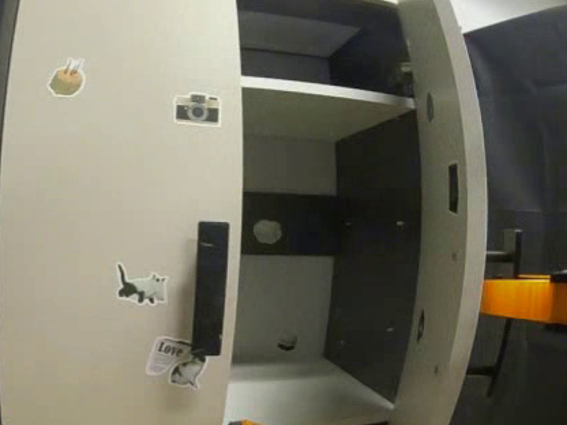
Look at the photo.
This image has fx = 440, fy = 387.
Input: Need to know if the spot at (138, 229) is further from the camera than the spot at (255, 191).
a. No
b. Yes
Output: a
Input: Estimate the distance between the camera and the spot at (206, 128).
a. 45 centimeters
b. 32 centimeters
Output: a
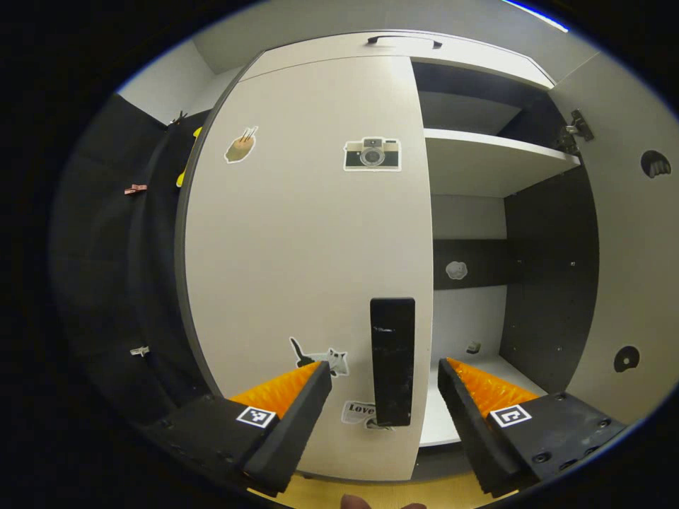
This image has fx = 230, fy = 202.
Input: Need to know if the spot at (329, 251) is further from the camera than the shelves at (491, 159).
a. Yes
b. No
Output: b
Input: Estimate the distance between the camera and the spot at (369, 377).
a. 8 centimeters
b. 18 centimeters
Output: b
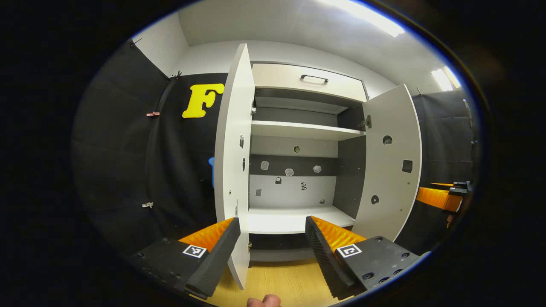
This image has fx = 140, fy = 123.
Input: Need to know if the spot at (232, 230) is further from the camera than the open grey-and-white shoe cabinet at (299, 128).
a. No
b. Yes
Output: a
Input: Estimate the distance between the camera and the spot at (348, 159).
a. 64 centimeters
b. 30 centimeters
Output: a
